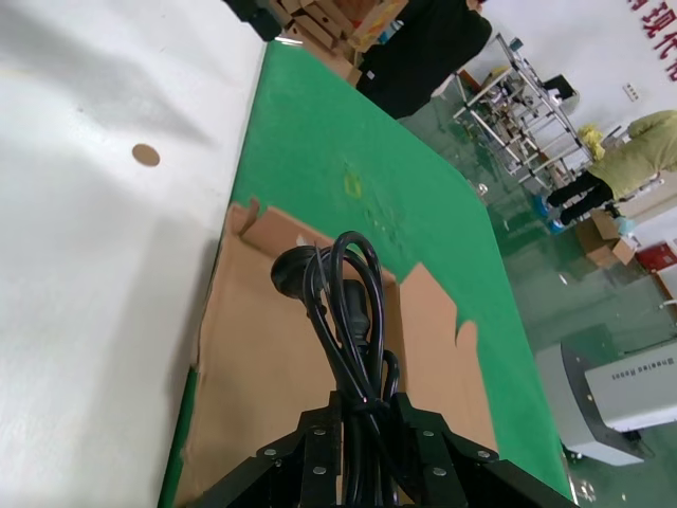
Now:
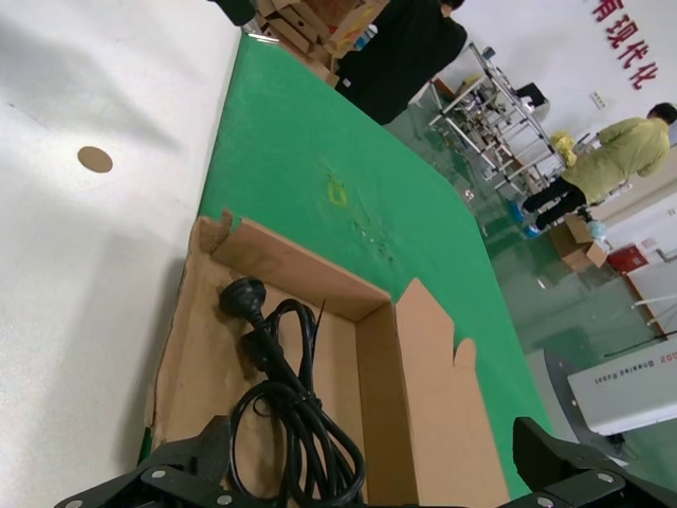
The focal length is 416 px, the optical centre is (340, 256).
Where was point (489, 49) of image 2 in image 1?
[516, 40]
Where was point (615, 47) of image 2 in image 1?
[651, 36]
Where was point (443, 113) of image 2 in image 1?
[468, 106]
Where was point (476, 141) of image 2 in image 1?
[501, 134]
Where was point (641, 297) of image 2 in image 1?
[671, 297]
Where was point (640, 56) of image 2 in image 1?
[676, 46]
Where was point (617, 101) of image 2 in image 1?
[651, 92]
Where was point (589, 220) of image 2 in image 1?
[617, 216]
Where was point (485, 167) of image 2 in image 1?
[509, 161]
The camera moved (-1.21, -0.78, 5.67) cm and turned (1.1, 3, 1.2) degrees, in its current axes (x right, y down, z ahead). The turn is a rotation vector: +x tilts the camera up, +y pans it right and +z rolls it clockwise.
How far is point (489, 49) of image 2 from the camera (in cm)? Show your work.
Same point in image 1: (516, 40)
Lens distortion: small
Corrected for the turn = (516, 40) rotated by (-1.1, -3, -1.2) degrees = (485, 51)
Shift in x = 485 − 489 = -4 px, too small to triangulate
Depth by eye ≈ 415.5 cm
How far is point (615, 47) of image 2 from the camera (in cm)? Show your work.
Same point in image 1: (651, 36)
Lens distortion: small
Corrected for the turn = (651, 36) rotated by (-1.1, -3, -1.2) degrees = (611, 48)
Shift in x = 611 − 615 = -4 px, too small to triangulate
Depth by eye ≈ 458.3 cm
